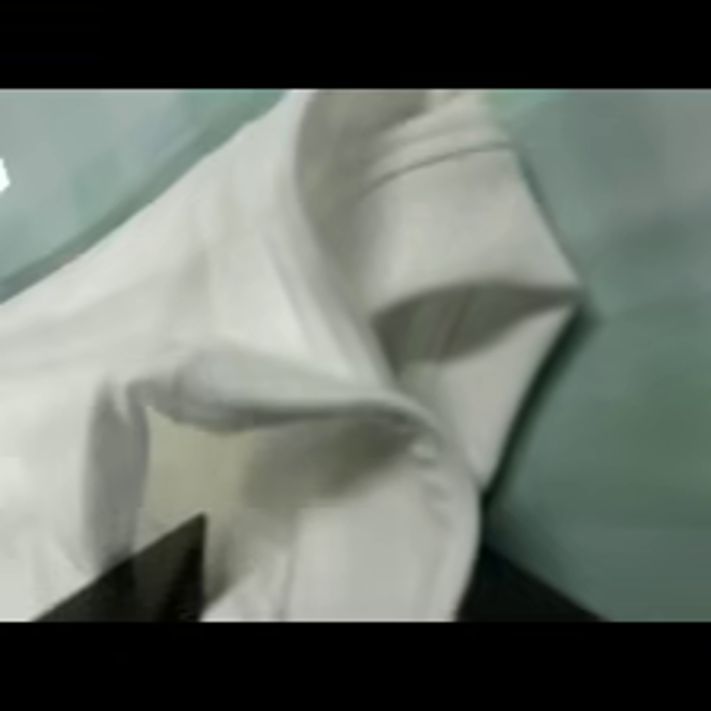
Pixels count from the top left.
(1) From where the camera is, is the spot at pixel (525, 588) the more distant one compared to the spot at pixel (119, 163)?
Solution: nope
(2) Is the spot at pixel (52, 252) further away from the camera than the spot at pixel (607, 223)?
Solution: yep
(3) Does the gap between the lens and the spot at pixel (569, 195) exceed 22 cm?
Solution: nope
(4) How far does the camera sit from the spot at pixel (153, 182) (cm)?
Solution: approximately 21.0 cm
